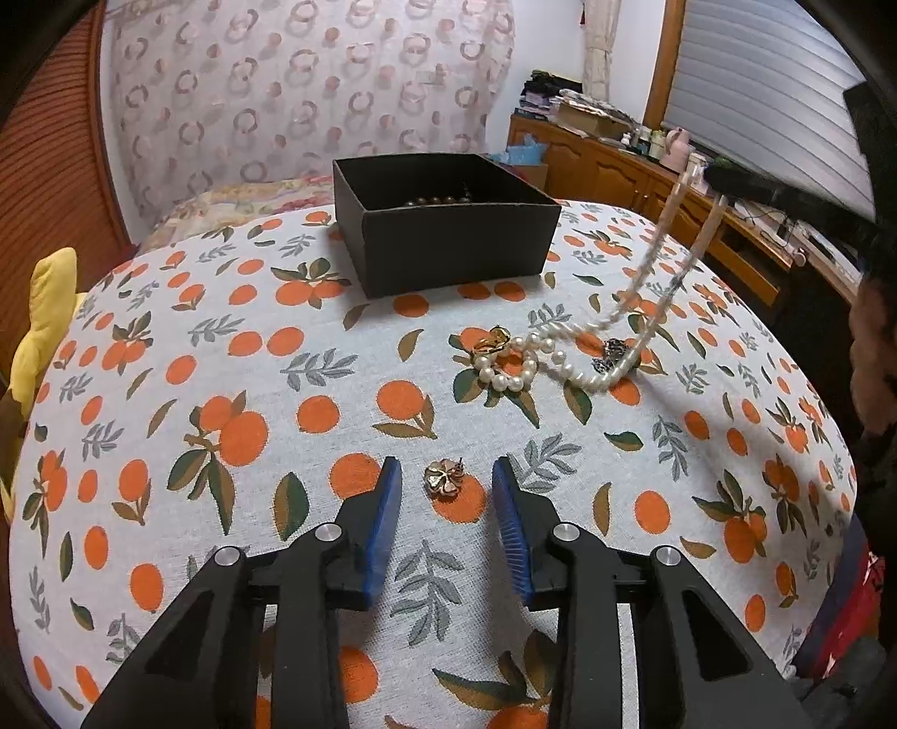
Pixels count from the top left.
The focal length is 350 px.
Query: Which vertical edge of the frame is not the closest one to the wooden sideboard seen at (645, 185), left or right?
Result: left
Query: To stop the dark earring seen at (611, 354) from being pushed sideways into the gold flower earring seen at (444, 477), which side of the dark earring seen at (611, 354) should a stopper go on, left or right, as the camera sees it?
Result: left
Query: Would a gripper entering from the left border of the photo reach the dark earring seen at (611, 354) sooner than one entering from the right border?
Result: no
